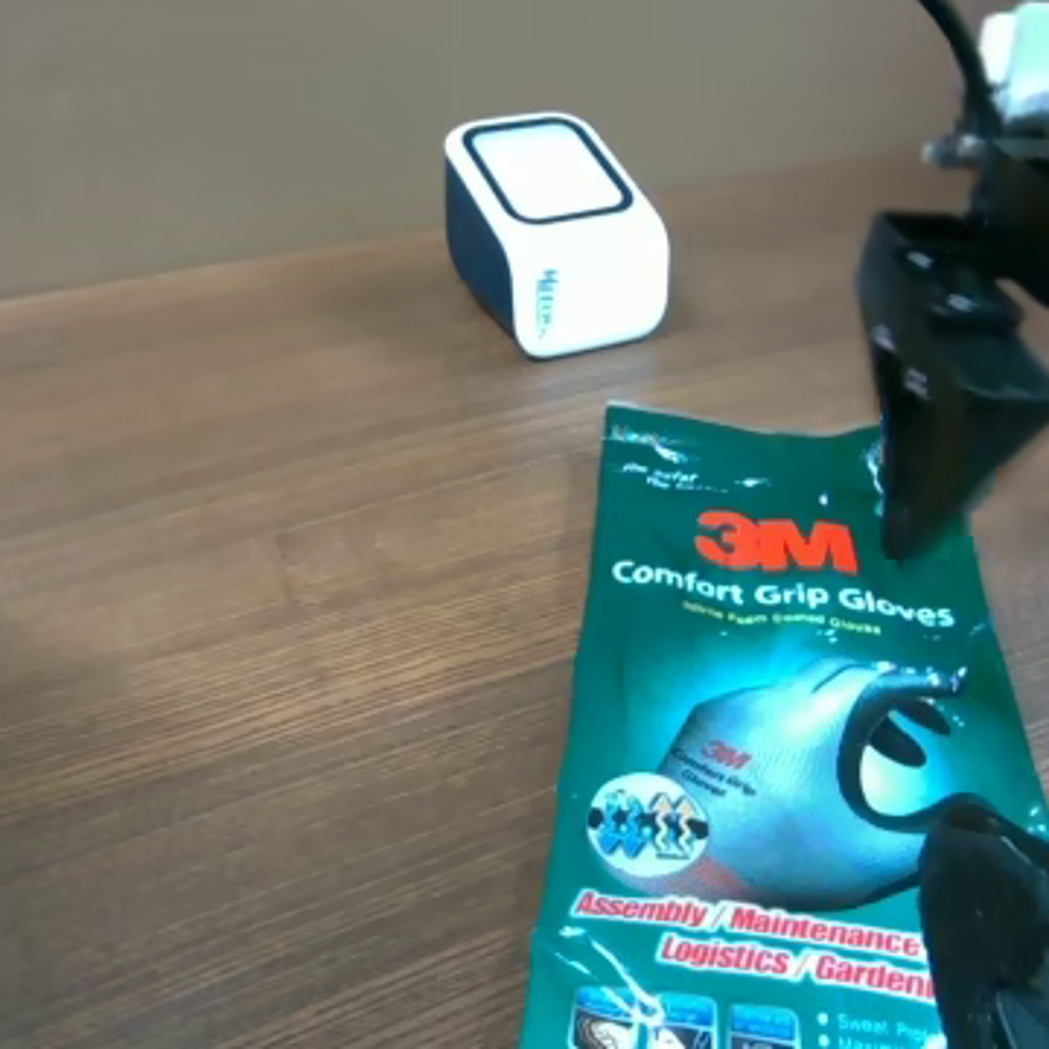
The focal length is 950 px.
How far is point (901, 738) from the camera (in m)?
0.28
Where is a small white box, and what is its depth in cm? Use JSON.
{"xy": [558, 234], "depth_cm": 46.1}
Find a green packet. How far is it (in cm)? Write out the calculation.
Location: (796, 709)
Edges: (572, 722), (1039, 786)
Size in the image = √((1039 − 572)² + (786 − 722)²) = 471 px
Physical size ≈ 13.7 cm
Distance = focal length × physical size / size in the image = 950 × 13.7 / 471 = 27.6 cm
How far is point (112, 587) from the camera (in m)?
0.36
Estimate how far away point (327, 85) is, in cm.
55.5
